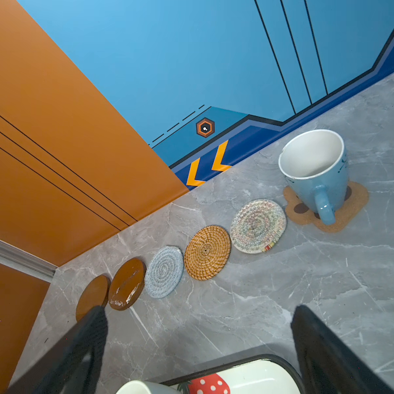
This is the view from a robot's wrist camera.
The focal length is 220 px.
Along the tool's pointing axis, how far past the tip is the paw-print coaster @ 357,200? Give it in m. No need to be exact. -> ~0.23 m.
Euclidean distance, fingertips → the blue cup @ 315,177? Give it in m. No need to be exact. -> ~0.24 m.
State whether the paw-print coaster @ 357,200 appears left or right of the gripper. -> Right.
